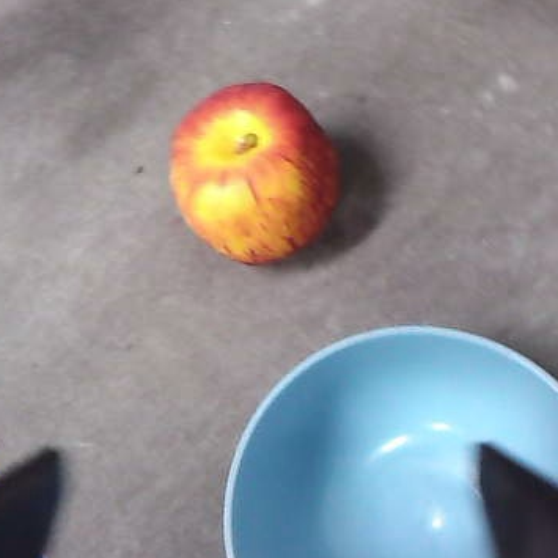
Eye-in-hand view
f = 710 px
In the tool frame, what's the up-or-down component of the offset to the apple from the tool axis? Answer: up by 0.5 inches
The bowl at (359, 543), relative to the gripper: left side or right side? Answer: right
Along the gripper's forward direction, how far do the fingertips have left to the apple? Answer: 6.9 inches
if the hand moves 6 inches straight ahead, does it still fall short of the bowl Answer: no
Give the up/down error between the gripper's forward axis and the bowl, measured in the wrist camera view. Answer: down by 4.4 inches
